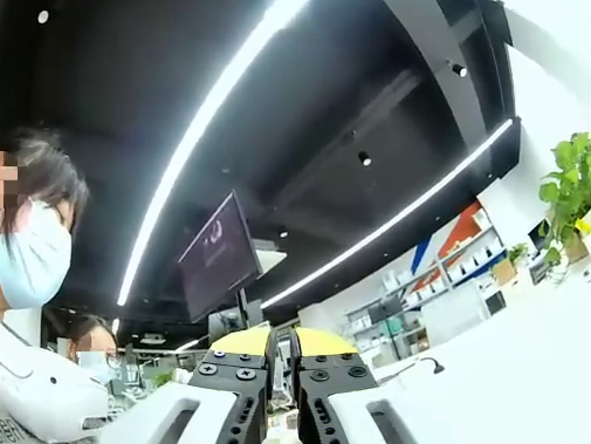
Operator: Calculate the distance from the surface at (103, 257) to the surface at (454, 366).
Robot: 466.2 centimeters
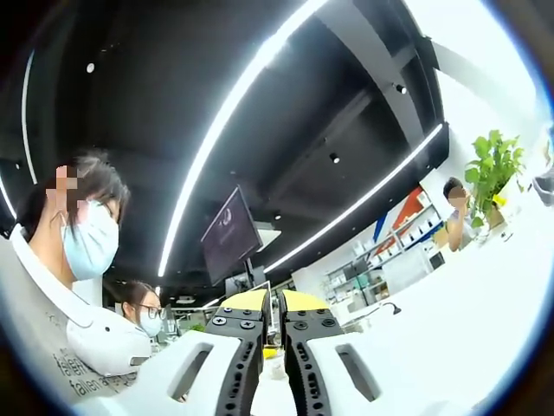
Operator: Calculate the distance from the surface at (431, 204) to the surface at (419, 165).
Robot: 113.8 centimeters
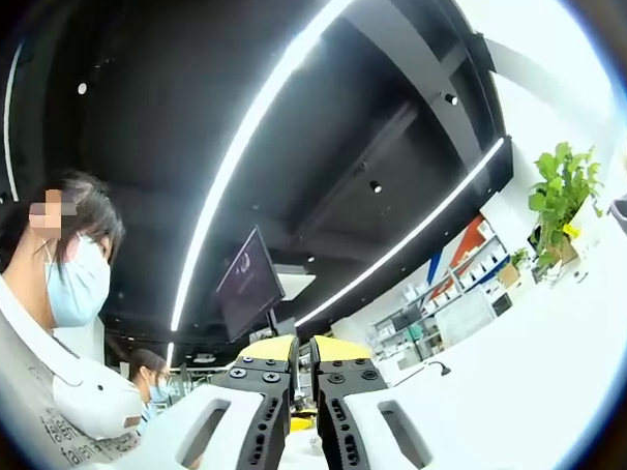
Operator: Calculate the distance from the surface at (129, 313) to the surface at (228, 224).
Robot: 383.1 centimeters
